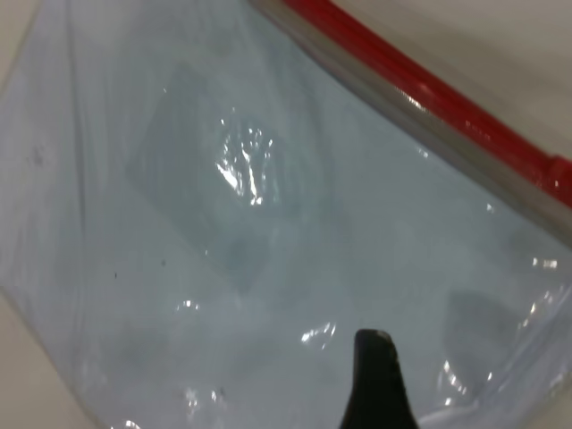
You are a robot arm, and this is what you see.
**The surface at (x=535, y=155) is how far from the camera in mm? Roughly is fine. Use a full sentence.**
From the look of it, the surface at (x=535, y=155) is 181 mm from the camera.

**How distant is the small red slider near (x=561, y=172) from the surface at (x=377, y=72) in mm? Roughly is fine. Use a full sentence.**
The distance of the surface at (x=377, y=72) from the small red slider near (x=561, y=172) is about 77 mm.

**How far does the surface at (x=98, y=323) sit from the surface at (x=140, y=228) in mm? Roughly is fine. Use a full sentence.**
The distance from the surface at (x=140, y=228) to the surface at (x=98, y=323) is 60 mm.

